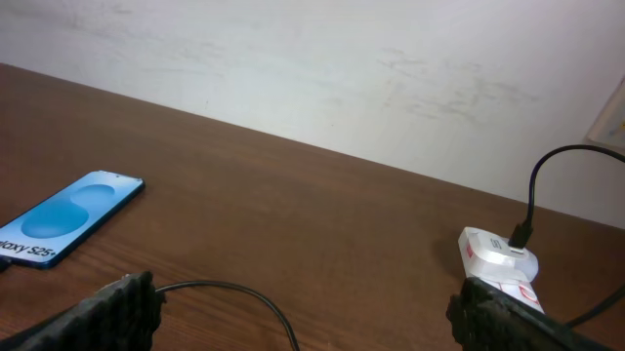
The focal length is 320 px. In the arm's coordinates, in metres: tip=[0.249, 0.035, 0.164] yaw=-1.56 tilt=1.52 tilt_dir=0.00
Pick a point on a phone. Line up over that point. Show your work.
Phone: pixel (42, 235)
Spot straight below the gripper: below the picture
Error right in the picture ≈ -0.239 m
Error up in the picture ≈ 0.177 m
Picture right, in the arm's axes = (cos(yaw), sin(yaw)) = (cos(-1.56), sin(-1.56)) = (0.011, -1.000)
Picture up, in the arm's axes = (-sin(yaw), cos(yaw)) = (1.000, 0.011)
Move = error right × picture right + error up × picture up = -0.239 × (0.011, -1.000) + 0.177 × (1.000, 0.011) = (0.174, 0.241) m
New position = tip + move = (0.249, 0.035) + (0.174, 0.241) = (0.423, 0.276) m
Distance to move = √(0.174² + 0.241²) = 0.297 m
Lined up already (within 0.02 m)? 0.297 ≥ 0.02, so no
